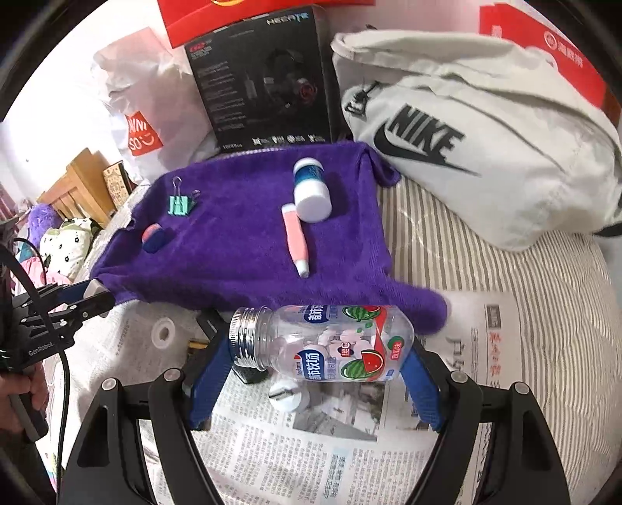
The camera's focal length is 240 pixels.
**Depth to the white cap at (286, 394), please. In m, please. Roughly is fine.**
0.14 metres

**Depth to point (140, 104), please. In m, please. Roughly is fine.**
0.22 metres

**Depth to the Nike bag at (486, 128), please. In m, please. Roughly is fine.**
0.14 metres

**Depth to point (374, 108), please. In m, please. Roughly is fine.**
0.25 metres

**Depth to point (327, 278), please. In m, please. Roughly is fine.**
0.20 metres

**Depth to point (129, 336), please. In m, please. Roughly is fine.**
0.20 metres

